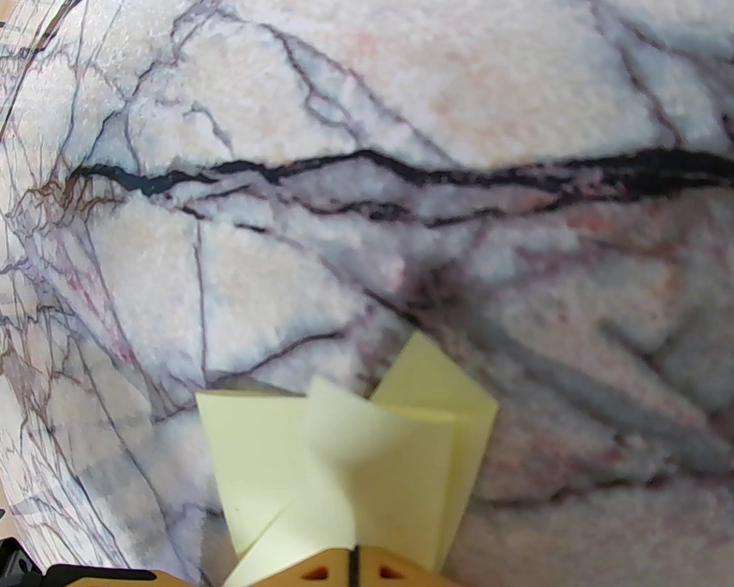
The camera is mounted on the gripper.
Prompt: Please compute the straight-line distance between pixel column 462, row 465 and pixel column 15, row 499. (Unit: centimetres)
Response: 53.5

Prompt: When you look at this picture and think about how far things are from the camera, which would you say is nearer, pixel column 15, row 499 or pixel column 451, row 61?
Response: pixel column 451, row 61

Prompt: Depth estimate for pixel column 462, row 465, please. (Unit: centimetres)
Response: 7.9

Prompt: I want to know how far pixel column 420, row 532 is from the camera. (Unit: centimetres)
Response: 8.4

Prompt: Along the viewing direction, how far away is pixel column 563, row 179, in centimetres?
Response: 6.6

